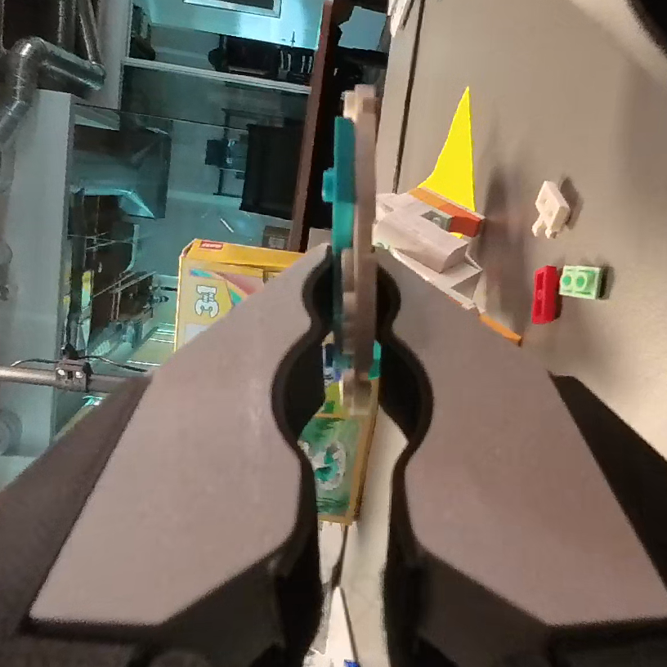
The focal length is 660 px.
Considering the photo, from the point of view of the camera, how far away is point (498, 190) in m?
0.251

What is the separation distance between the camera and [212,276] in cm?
42.4

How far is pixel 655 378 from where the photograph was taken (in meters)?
0.135

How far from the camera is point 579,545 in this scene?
0.234 feet

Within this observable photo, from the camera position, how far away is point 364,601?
0.430 meters

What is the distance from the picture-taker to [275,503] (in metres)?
0.077

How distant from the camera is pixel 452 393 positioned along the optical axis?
93 mm
